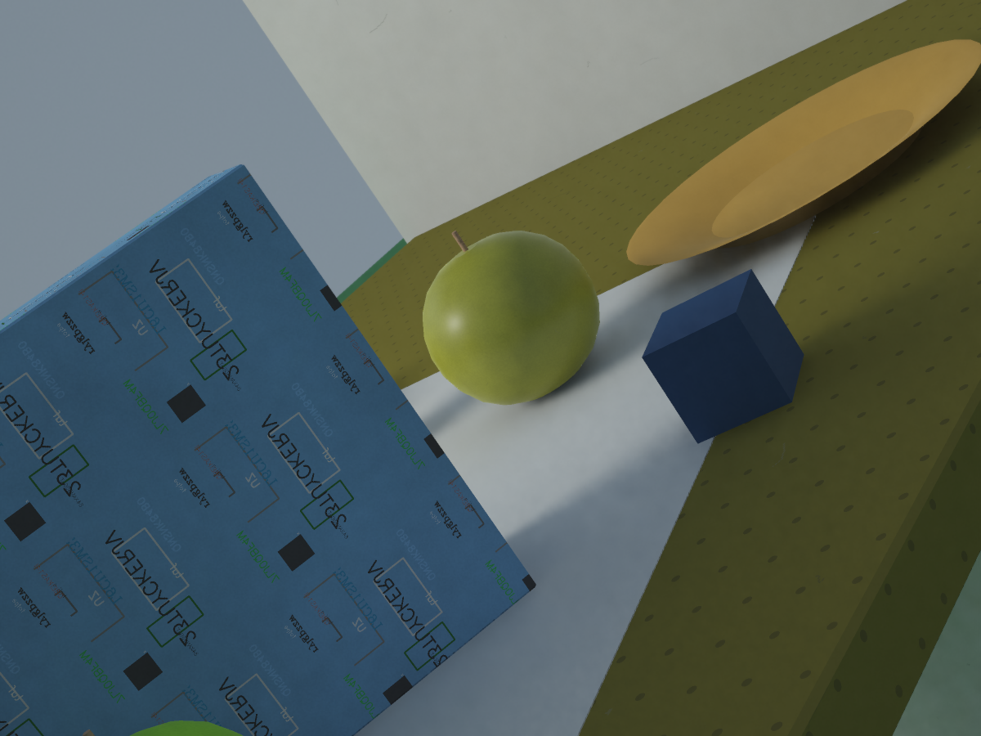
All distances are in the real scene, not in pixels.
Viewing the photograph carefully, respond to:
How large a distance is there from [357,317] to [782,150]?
449mm

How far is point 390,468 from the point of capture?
0.516 meters

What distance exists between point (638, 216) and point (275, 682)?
495 mm

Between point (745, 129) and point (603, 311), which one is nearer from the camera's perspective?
point (603, 311)

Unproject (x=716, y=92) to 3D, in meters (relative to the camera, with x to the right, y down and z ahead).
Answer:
(0.163, -0.199, 1.130)

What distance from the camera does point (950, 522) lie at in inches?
17.31

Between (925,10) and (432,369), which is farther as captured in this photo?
(925,10)

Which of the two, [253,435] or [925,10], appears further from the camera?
[925,10]

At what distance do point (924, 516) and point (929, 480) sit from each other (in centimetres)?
1.3

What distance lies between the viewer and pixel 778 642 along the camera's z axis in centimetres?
41.1

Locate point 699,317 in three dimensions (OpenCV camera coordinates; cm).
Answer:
(7.4, -1.8, 55.5)

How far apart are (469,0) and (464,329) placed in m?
0.577

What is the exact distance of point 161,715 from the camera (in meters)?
0.496

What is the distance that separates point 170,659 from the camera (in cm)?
49.6

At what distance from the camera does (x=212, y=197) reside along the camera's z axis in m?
0.492

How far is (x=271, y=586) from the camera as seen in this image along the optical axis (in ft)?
1.658

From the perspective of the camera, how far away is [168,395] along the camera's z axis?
49.1 cm

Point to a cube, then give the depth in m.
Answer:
(724,357), 0.545 m
